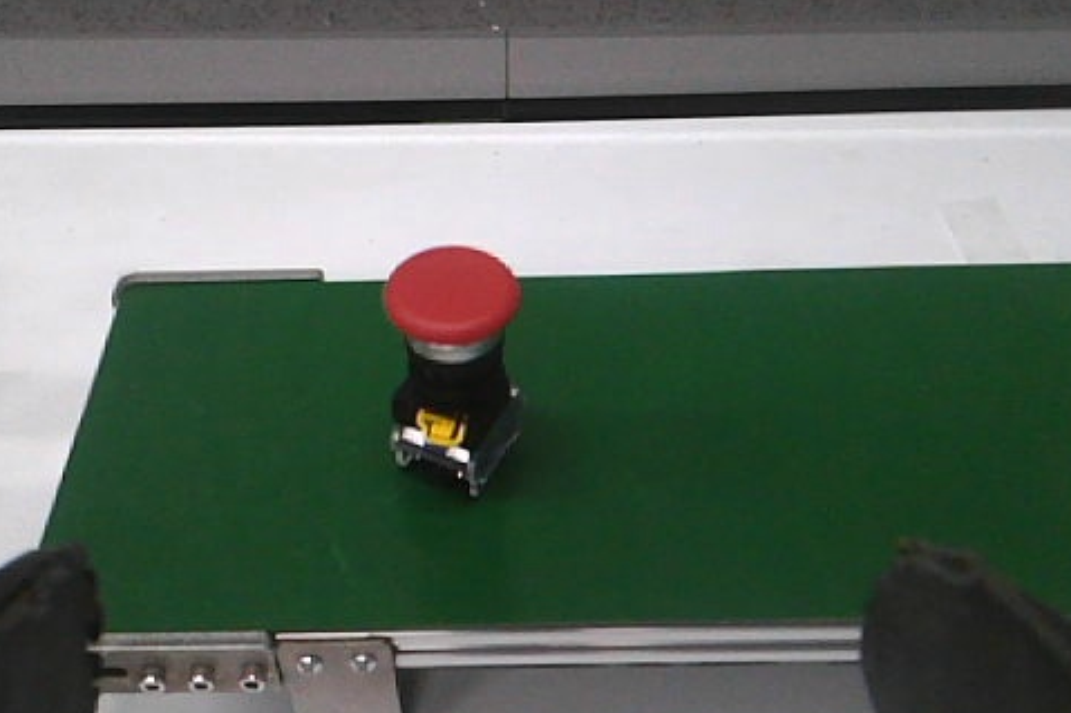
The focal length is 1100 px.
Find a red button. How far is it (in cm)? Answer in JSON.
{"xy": [455, 296], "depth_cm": 32.0}
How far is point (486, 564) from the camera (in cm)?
33.0
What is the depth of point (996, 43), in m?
0.564
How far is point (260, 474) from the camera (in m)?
0.355
